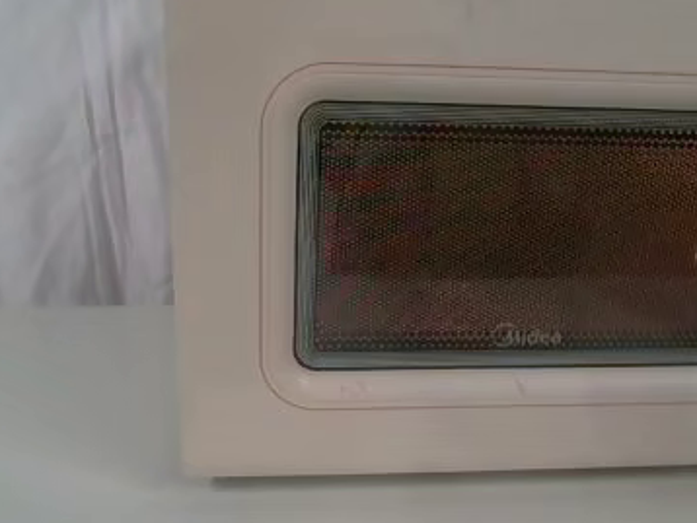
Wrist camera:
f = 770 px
Quick one: depth of the spot at pixel <450, 20>? Report lengths in centimeters. Answer in JSON.
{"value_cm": 31.2}
Give me the direct distance from the spot at pixel <692, 263> to the door at <230, 286>. Report lengths in centimeters. Answer in JSON.
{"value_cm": 21.9}
Is the spot at pixel <627, 205> at a shallower depth than the spot at pixel <49, 164>? Answer in JSON.
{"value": true}
Is it the spot at pixel <80, 4> or the door at <230, 286> that's farther from the camera? Answer in JSON.
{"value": "spot at pixel <80, 4>"}
